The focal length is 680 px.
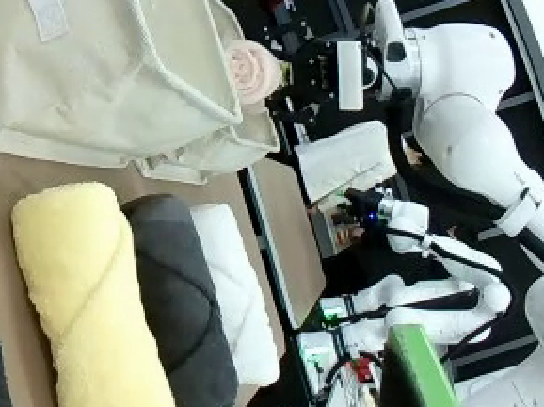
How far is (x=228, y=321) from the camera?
76.1 cm

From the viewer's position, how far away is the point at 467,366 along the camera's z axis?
182.49 inches

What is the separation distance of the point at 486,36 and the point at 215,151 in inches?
14.44

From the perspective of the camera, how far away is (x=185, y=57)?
684 millimetres

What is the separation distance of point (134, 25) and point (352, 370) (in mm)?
2546

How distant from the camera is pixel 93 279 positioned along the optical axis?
0.415 m

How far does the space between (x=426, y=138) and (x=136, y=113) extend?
0.447 meters

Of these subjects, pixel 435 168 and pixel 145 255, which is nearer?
pixel 145 255

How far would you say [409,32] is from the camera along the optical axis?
802mm

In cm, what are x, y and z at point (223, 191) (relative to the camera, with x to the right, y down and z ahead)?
(-8.0, -2.0, 113.1)

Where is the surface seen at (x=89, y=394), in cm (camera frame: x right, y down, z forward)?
(-11.0, 11.9, 40.0)

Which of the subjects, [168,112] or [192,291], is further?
[192,291]

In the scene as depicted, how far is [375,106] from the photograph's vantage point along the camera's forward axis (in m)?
0.837

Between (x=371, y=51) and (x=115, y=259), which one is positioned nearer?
(x=115, y=259)

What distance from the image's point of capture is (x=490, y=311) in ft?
6.921

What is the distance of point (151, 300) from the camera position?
579mm

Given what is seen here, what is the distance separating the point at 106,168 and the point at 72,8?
0.255 m

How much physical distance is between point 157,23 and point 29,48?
287 millimetres

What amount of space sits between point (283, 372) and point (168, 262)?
5.171 ft

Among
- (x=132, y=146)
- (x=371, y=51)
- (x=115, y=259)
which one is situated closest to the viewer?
(x=115, y=259)

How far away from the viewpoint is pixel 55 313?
0.410 m

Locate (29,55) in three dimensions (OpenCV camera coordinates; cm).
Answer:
(-15.7, -9.6, 41.8)

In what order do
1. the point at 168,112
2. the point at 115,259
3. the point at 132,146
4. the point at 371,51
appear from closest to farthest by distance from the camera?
1. the point at 115,259
2. the point at 168,112
3. the point at 132,146
4. the point at 371,51
